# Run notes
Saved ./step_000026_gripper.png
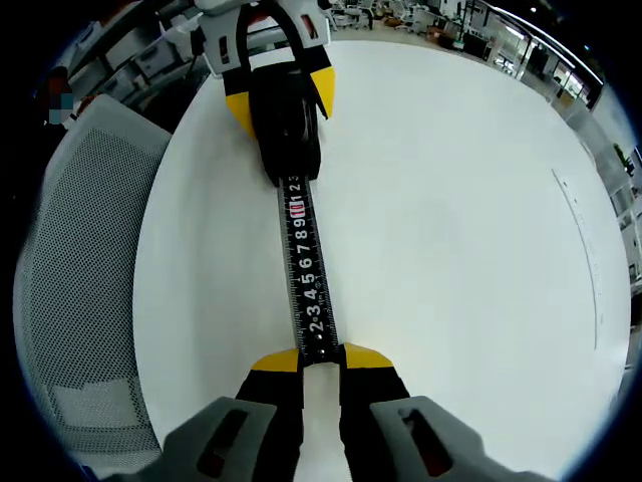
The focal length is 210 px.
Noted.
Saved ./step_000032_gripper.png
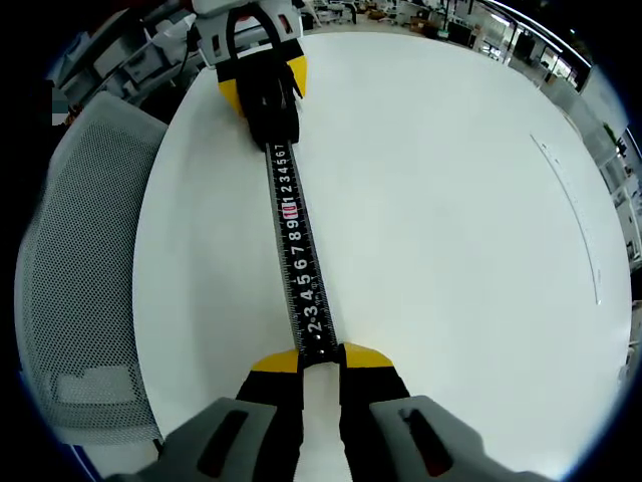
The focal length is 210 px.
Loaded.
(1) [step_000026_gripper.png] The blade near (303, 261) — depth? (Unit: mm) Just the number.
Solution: 133
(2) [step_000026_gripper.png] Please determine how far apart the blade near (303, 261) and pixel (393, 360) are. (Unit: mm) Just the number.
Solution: 87
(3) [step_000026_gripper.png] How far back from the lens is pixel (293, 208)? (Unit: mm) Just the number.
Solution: 146
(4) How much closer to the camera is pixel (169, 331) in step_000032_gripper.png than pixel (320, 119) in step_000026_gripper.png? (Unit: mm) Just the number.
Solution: 59
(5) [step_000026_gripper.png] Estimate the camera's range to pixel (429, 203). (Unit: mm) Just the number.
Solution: 152
